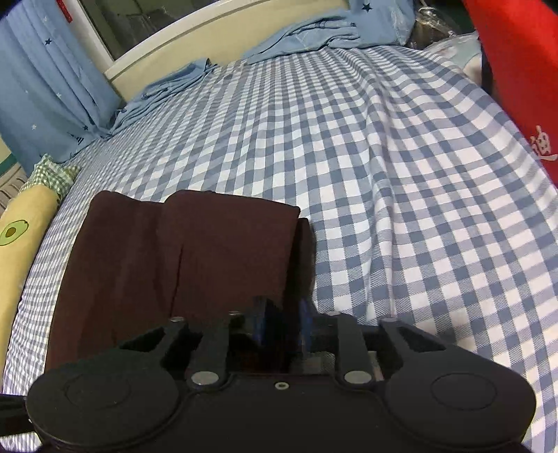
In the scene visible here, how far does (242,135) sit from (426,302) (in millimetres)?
409

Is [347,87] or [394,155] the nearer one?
[394,155]

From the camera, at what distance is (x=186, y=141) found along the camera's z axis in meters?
0.532

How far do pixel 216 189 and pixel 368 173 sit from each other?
0.218 m

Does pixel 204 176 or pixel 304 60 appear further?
pixel 304 60

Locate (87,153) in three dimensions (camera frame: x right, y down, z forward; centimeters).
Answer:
(-100.5, -44.3, 100.6)

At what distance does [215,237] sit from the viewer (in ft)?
0.795

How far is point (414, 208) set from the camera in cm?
24.7

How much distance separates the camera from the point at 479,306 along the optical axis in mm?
168

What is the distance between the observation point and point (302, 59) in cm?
65.6

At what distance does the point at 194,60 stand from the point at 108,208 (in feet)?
3.181

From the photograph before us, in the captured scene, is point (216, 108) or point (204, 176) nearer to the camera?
point (204, 176)

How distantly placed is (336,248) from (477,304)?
148mm

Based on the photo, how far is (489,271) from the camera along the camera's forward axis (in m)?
0.180

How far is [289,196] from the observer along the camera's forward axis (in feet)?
1.040

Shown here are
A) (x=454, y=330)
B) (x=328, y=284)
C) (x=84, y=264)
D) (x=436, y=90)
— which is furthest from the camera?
(x=436, y=90)

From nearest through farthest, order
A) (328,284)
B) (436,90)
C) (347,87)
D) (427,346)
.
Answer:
(427,346) → (328,284) → (436,90) → (347,87)

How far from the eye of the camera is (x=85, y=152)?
1.038 m

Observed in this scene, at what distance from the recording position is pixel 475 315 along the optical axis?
16.6 centimetres

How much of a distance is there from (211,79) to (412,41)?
73.5 cm

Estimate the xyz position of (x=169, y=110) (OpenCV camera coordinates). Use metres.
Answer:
(-0.402, -0.461, 0.781)

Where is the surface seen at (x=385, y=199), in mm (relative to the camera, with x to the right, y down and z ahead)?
(102, -40, 241)

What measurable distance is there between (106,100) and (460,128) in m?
1.329
